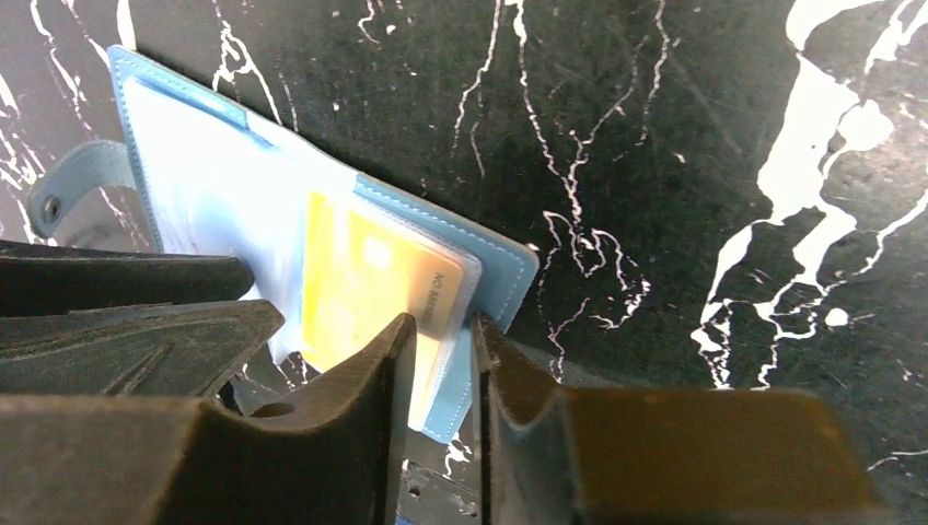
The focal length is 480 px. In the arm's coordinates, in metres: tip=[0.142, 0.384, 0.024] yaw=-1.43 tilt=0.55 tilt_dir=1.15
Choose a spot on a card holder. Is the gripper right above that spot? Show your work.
Card holder: at (227, 175)
Spot straight below the gripper: (446, 314)
Error right in the image ~ -0.085 m
Error up in the image ~ 0.032 m
Image right, in the arm's axes = (cos(yaw), sin(yaw)) = (cos(-1.43), sin(-1.43)) = (0.140, -0.990)
Image up, in the arm's axes = (-sin(yaw), cos(yaw)) = (0.990, 0.140)
Move = error right * image right + error up * image up = -0.085 * (0.140, -0.990) + 0.032 * (0.990, 0.140) = (0.020, 0.089) m
Target = tip + move = (0.142, 0.384) + (0.020, 0.089) = (0.162, 0.473) m
Length of the move = sqrt(0.020**2 + 0.089**2) = 0.091 m
Lined up (within 0.02 m)? 0.091 >= 0.02, so no
